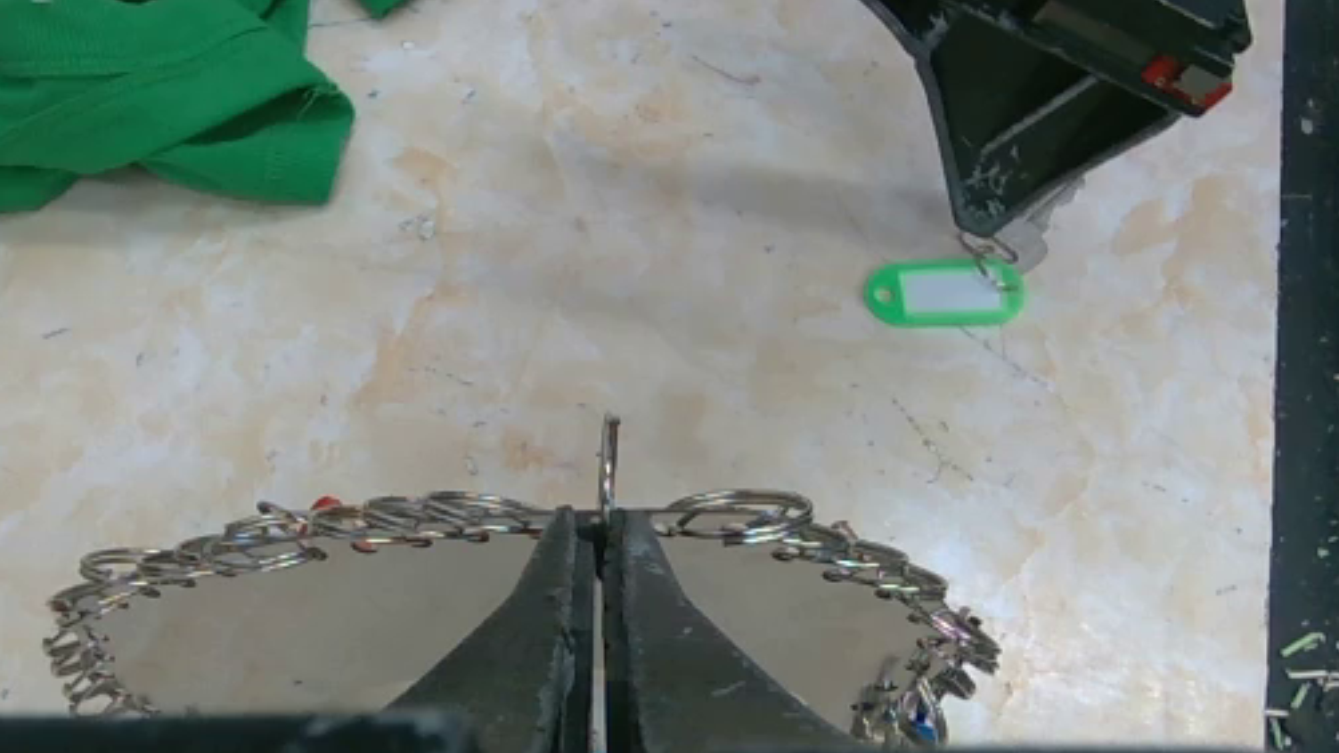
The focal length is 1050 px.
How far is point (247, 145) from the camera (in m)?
0.33
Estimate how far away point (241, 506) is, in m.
0.30
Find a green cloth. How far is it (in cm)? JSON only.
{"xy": [41, 1], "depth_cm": 29.1}
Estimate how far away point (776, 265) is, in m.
0.33
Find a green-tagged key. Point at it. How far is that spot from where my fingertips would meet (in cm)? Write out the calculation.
Where the fingertips would meet: pixel (605, 539), depth: about 14.9 cm
Green-tagged key: pixel (910, 295), depth: about 32.5 cm
Forward = object depth - fingertip depth = 32.5 - 14.9 = 17.6 cm
Right of the fingertips: about 9.6 cm
Down from the fingertips: about -5.3 cm
Total distance = sqrt(forward^2 + right^2 + down^2) = sqrt(17.6^2 + 9.6^2 + (-5.3)^2) = 20.7 cm
